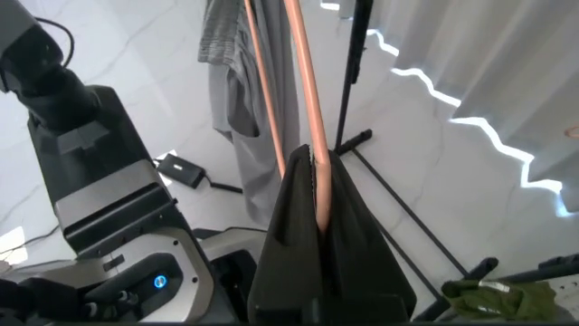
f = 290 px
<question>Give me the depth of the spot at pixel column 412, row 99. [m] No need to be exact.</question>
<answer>About 1.52 m.</answer>
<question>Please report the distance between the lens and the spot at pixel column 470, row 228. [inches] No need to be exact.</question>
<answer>Estimated at 47 in.</answer>
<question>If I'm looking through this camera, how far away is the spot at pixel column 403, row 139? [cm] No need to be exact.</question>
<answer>Maybe 140 cm.</answer>
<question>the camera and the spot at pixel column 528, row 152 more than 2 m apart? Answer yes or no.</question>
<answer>no</answer>
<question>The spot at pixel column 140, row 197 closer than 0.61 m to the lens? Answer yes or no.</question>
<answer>yes</answer>
